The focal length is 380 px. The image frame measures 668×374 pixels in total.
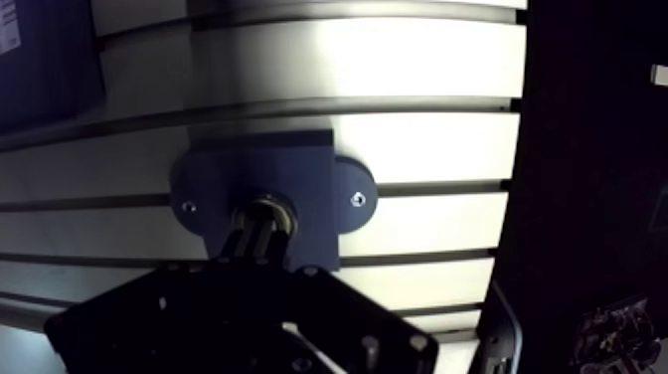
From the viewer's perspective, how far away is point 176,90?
7.33 inches

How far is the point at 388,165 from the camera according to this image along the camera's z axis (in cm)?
20.8

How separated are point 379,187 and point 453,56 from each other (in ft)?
0.28

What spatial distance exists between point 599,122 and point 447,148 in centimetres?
134.8

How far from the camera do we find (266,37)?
0.575 ft

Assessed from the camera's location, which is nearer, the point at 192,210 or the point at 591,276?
the point at 192,210

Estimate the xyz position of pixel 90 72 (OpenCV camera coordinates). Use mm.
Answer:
(-129, -67, 168)

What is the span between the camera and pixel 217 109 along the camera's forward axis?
0.20 meters

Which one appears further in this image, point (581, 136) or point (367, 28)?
point (581, 136)

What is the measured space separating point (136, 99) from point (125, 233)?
9.4 cm

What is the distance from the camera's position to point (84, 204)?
22.5cm

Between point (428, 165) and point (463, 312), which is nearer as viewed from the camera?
point (428, 165)

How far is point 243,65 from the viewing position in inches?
7.15

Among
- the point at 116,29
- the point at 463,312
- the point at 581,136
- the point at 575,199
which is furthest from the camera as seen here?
the point at 575,199

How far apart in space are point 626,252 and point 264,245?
1949mm

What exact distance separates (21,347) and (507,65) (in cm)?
50.4

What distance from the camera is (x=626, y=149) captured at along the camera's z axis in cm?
118.5

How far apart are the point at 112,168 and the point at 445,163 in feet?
0.65

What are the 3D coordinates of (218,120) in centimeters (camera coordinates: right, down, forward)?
(-6.0, -4.1, 19.8)

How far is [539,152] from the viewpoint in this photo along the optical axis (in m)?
1.19

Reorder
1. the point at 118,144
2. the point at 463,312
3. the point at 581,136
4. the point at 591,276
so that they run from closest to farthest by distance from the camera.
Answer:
the point at 118,144
the point at 463,312
the point at 581,136
the point at 591,276

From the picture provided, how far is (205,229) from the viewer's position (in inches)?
7.75

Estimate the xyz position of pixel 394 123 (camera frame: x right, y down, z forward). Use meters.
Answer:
(0.034, -0.039, 0.197)
